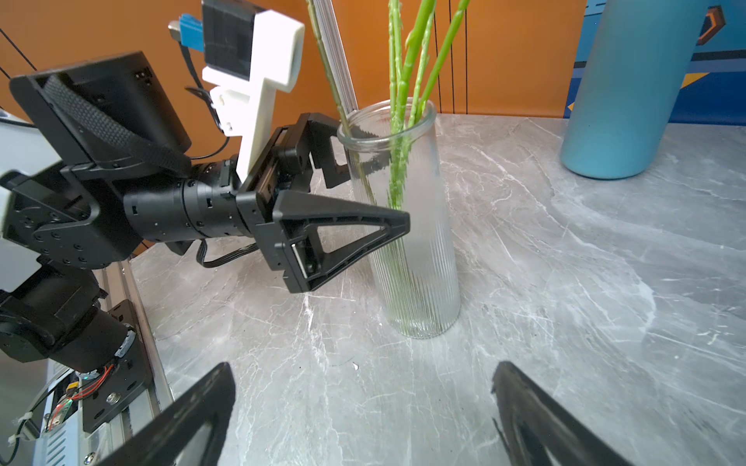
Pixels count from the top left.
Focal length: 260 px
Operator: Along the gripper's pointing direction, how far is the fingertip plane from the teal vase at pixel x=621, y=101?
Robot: 26.0 cm
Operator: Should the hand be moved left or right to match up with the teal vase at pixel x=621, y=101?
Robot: Right
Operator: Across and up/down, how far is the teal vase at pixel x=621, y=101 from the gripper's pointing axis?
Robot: Right by 29.7 cm / up by 7.1 cm
